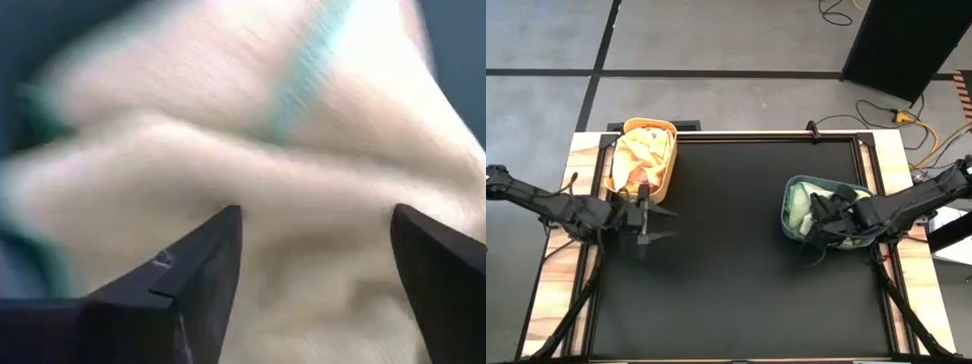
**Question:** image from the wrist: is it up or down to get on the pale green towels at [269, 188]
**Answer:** up

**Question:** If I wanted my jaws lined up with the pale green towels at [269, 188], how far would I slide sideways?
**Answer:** left: 1.7 cm

